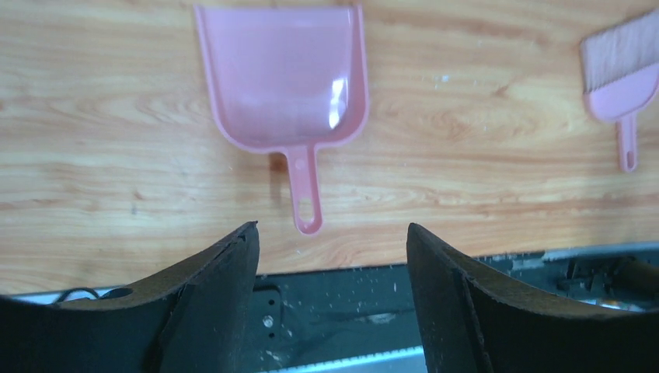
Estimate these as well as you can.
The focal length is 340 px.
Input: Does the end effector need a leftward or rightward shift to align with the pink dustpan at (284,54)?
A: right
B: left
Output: B: left
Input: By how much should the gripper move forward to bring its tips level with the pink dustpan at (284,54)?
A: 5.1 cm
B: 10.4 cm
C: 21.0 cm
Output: C: 21.0 cm
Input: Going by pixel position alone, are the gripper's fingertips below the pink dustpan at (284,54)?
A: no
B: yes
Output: B: yes
